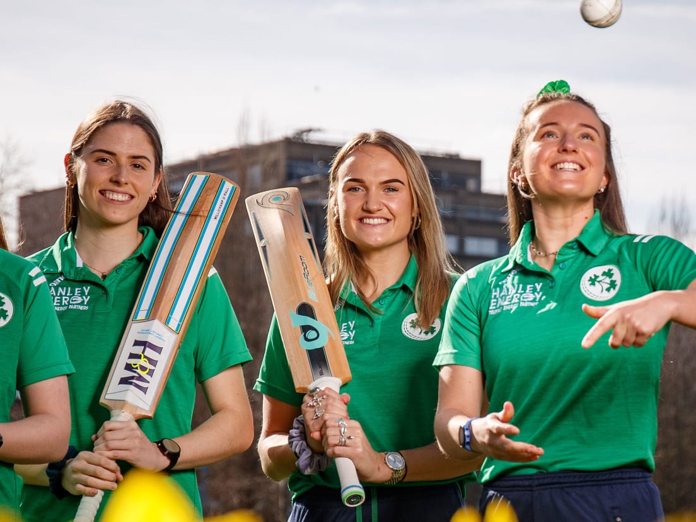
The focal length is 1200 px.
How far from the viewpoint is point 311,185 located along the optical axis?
45.7 metres

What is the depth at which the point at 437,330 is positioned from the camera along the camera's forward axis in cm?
378

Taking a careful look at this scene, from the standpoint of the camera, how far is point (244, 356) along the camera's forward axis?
3.73 meters

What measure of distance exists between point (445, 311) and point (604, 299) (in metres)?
0.78

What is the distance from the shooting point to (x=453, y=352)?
10.6ft

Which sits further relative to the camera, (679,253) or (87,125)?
(87,125)

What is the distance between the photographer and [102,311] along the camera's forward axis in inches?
143

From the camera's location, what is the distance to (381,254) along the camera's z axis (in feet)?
13.0

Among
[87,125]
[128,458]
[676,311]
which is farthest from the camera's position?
[87,125]

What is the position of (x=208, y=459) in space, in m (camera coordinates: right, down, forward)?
(-0.41, 0.59, 3.51)

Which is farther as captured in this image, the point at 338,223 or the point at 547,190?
the point at 338,223

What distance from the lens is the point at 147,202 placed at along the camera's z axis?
388 cm

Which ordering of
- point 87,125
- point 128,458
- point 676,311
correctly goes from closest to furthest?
point 676,311 < point 128,458 < point 87,125

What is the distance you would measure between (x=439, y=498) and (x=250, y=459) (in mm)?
20621

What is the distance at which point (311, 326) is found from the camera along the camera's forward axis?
3657mm

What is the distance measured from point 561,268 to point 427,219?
2.76 feet

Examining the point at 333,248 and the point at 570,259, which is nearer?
the point at 570,259

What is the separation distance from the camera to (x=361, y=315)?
385cm

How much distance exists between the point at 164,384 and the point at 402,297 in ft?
2.75

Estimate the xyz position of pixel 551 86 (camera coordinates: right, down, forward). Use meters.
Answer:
(0.60, -0.52, 3.57)

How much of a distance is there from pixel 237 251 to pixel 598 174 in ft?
74.9

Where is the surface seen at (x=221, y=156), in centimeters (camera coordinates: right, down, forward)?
(-289, -240, 2723)

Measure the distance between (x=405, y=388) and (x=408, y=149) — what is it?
32.1 inches
